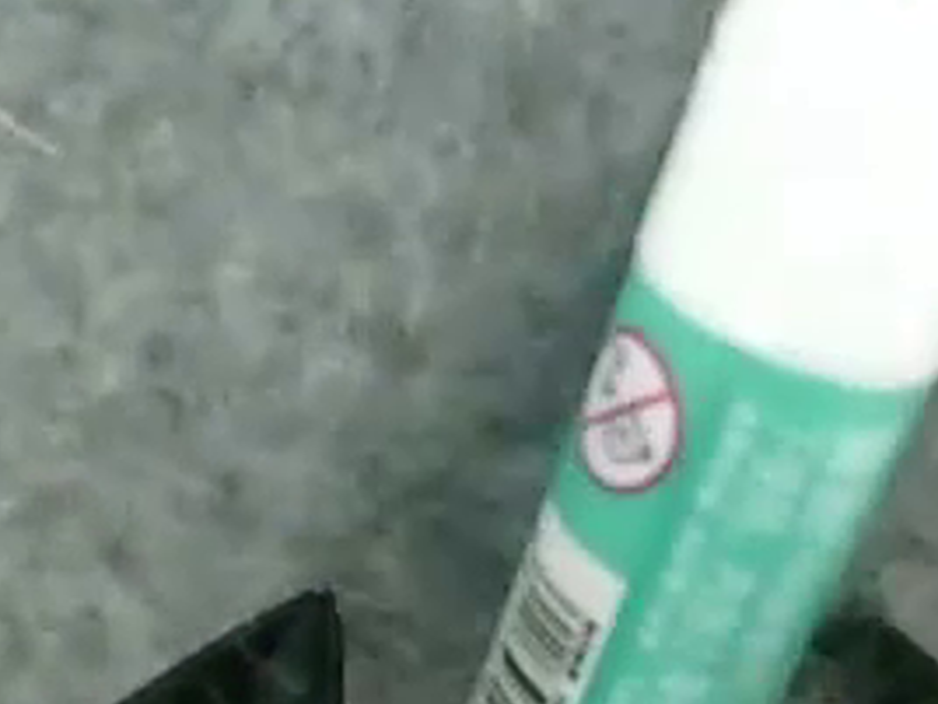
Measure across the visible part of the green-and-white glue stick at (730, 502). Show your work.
Physical span ≈ 1.9 cm
Edges: (567, 437), (853, 551)
Span in pixels = √((853 − 567)² + (551 − 437)²) = 308 px
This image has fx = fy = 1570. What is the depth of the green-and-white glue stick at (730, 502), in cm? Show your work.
Depth = focal length × physical span ÷ span in pixels = 1570 × 1.9 ÷ 308 = 9.7 cm
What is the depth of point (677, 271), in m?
0.09
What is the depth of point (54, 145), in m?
0.10
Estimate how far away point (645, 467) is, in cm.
9.4
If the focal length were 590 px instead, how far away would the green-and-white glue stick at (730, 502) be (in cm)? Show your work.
Depth = focal length × physical span ÷ span in pixels = 590 × 1.9 ÷ 308 = 3.6 cm
